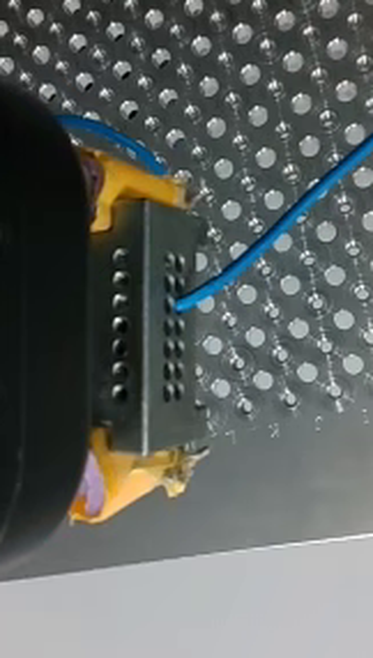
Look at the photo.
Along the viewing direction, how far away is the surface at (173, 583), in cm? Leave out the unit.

32.7

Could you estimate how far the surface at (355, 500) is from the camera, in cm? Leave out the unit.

29.8

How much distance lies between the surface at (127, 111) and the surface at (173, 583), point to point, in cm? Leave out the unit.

22.8

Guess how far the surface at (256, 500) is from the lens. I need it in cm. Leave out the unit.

31.0

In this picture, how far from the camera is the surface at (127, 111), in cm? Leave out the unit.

33.7

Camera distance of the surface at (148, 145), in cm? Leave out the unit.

33.3

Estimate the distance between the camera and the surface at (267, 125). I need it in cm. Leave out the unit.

31.8

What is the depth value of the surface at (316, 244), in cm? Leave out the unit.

30.9

